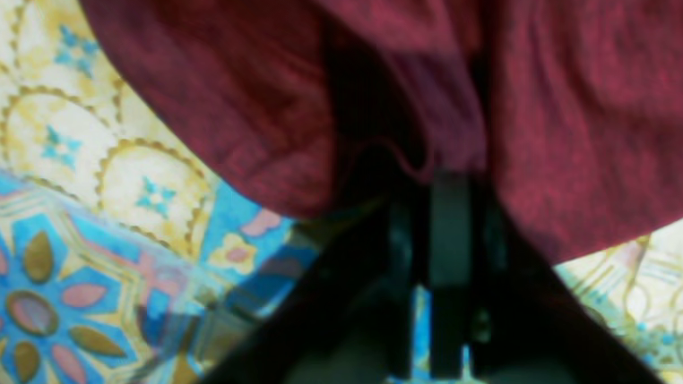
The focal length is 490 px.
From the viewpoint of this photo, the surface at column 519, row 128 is 113 mm away.
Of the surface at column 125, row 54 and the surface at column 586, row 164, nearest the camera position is the surface at column 586, row 164.
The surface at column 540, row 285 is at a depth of 77 mm.
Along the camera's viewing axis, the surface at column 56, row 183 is 164 mm out.
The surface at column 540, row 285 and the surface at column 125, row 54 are 115 mm apart.
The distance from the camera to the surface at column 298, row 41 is 125 mm.
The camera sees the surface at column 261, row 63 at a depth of 130 mm.
